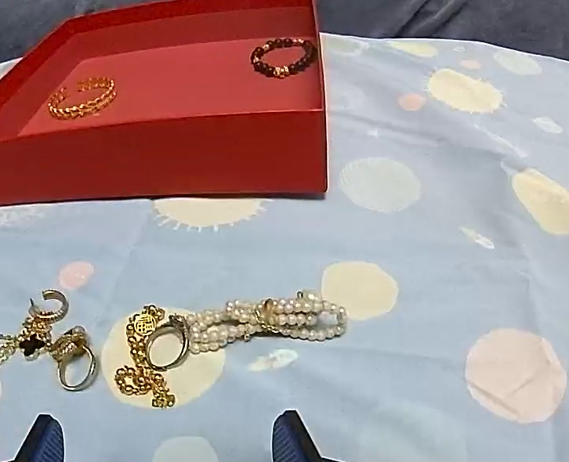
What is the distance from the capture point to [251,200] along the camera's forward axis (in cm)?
25.9

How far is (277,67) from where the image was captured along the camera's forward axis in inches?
14.19

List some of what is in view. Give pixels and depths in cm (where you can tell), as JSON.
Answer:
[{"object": "dark bead bracelet", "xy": [283, 58]}, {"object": "pearl bracelet", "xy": [279, 320]}, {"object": "gold bangle", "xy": [83, 97]}, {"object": "red tray", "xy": [150, 164], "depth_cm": 24.6}]

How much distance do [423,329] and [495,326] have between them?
35 millimetres

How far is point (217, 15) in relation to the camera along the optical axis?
41.3 centimetres

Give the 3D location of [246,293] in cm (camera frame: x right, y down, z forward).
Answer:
(-1.7, 2.7, 21.2)

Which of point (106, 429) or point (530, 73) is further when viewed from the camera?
point (530, 73)

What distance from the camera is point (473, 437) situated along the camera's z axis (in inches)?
6.26

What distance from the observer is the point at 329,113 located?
322mm

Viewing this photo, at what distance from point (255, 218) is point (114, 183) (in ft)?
0.27

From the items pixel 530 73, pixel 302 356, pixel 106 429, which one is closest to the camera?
pixel 106 429

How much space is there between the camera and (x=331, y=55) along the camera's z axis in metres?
0.39

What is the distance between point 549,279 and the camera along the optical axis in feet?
0.70

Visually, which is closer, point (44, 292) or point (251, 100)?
point (44, 292)

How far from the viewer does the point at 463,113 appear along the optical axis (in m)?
0.32

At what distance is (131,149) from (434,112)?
20.0 cm

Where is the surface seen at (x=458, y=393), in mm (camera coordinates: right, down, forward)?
(71, 59, 173)

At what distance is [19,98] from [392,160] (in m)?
0.29
